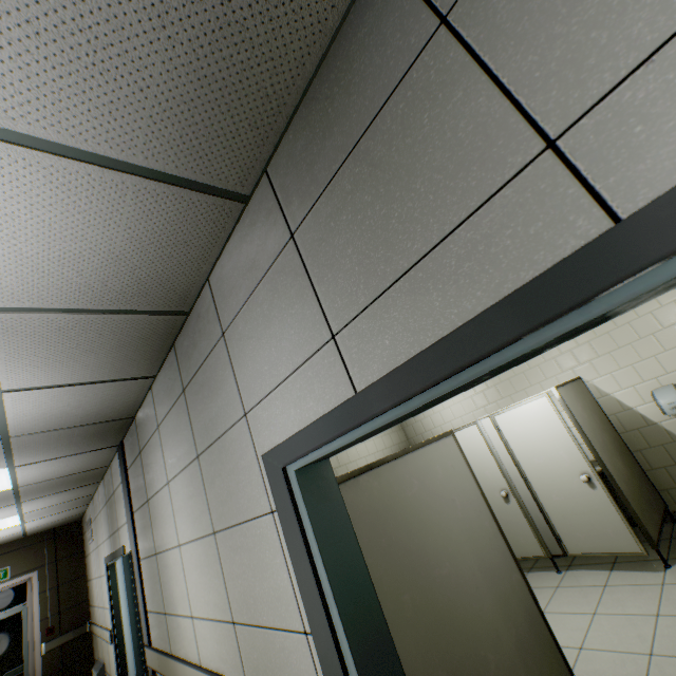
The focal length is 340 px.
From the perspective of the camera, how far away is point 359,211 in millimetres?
1127

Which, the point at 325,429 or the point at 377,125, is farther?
the point at 325,429

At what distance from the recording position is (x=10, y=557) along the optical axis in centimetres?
718

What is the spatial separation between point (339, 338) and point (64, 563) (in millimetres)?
10209

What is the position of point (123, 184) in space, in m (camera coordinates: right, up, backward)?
(-0.86, 0.61, -1.35)

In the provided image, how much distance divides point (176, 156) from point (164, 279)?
2.55 ft

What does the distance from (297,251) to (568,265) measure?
974 millimetres

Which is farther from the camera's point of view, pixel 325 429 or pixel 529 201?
pixel 325 429

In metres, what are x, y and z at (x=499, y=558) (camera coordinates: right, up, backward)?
(0.98, -1.34, -2.06)

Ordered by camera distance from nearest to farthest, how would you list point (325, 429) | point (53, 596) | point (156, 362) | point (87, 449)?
point (325, 429) < point (156, 362) < point (87, 449) < point (53, 596)

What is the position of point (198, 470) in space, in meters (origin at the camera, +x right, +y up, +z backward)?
(-0.96, -0.91, -2.31)

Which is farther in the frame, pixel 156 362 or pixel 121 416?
pixel 121 416

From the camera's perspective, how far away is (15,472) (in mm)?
3785

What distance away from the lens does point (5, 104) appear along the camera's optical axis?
101cm

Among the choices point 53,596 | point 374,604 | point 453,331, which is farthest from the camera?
point 53,596

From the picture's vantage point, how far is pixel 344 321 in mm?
1196

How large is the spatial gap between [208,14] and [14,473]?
4.97 metres

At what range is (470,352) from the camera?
32.9 inches

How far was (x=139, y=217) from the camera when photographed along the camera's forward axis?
151 cm

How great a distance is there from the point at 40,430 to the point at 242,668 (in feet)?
8.64

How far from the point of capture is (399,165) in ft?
3.29

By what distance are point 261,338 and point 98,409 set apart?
7.98 ft

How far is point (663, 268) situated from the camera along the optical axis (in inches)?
23.4
